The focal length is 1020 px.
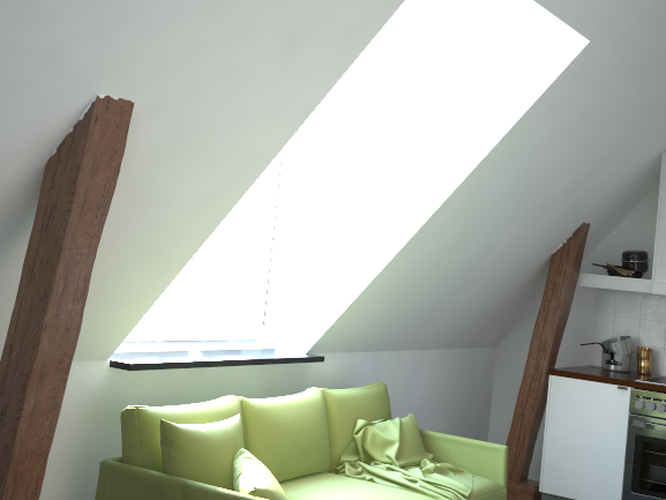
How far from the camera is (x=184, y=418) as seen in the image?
13.5ft

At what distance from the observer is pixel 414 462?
17.0ft

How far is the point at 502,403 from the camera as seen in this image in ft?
24.4

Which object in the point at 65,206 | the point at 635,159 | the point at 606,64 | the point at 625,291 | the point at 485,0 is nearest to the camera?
the point at 65,206

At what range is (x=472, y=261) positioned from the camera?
590cm

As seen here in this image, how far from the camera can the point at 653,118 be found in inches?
234

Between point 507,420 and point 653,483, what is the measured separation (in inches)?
58.1

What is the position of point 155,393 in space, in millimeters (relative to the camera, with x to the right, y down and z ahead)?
(-770, 619, 4495)

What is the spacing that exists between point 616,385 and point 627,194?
128cm

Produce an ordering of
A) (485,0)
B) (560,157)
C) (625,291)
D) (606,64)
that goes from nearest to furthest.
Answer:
1. (485,0)
2. (606,64)
3. (560,157)
4. (625,291)

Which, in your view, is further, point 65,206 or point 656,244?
point 656,244

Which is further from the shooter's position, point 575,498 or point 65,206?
point 575,498

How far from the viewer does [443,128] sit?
5075mm

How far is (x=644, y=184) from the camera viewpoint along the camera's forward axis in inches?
266

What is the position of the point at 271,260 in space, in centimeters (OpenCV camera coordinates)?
(-32, 5, 547)

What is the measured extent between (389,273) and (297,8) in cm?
227

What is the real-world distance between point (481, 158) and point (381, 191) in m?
0.58

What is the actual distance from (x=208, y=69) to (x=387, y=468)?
2.49 metres

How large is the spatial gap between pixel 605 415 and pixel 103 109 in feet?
13.9

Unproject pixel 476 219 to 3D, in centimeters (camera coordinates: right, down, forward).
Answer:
(77, -16, 547)

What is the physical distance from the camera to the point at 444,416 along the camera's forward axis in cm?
688

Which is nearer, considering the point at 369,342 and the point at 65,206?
the point at 65,206

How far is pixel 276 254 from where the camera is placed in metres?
5.48
